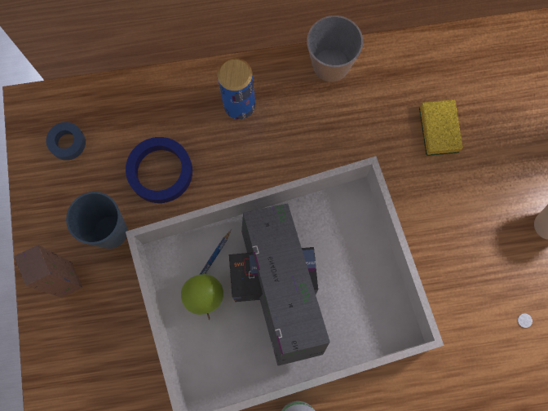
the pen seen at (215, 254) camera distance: 44.3 inches
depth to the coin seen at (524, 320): 43.5 inches
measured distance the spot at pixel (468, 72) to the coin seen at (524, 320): 16.5 inches
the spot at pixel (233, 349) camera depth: 43.3 inches
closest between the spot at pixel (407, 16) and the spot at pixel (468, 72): the spot at pixel (468, 72)
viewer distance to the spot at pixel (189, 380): 42.9 inches
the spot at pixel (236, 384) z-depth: 42.8 inches
